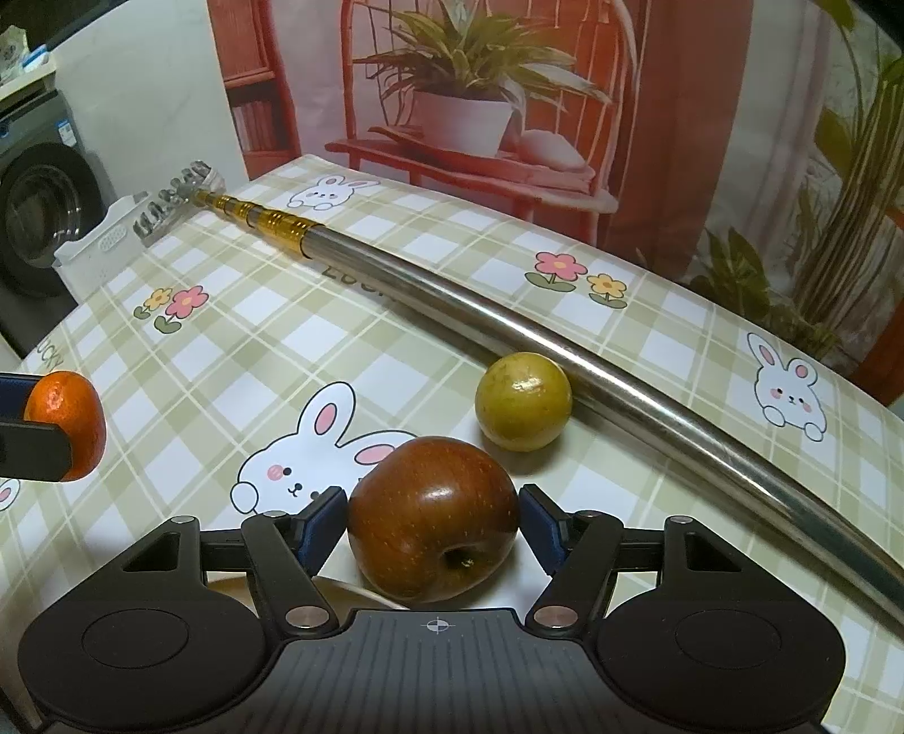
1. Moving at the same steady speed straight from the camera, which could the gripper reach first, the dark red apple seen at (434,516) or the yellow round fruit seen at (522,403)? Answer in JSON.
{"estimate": "the dark red apple"}
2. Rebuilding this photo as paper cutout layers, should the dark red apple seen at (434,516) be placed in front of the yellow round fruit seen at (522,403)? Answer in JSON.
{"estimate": "yes"}
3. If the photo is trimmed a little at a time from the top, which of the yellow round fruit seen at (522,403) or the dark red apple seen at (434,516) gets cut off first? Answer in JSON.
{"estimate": "the yellow round fruit"}
